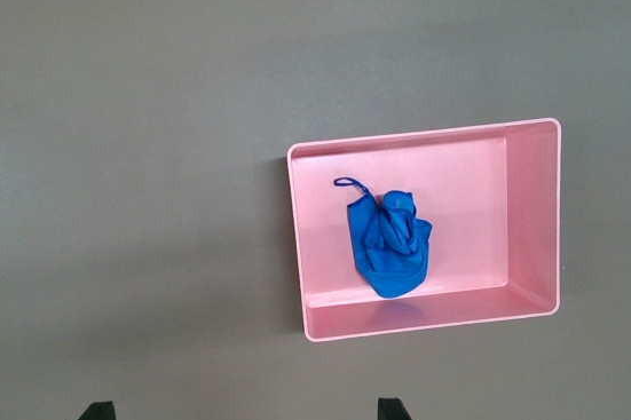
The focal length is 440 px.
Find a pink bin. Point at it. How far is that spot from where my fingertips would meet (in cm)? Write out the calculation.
Where the fingertips would meet: at (247, 407), depth ≈ 16.4 cm
Pink bin: at (483, 182), depth ≈ 61.2 cm
Ahead = object depth − fingertip depth = 61.2 − 16.4 = 44.8 cm
Right of the fingertips ≈ 29.9 cm
Down from the fingertips ≈ -14.9 cm
Straight-line distance = √(ahead² + right² + down²) = √(44.8² + 29.9² + (-14.9)²) = 55.9 cm
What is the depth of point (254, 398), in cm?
66.6
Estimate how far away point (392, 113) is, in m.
0.593
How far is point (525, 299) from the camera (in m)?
0.596
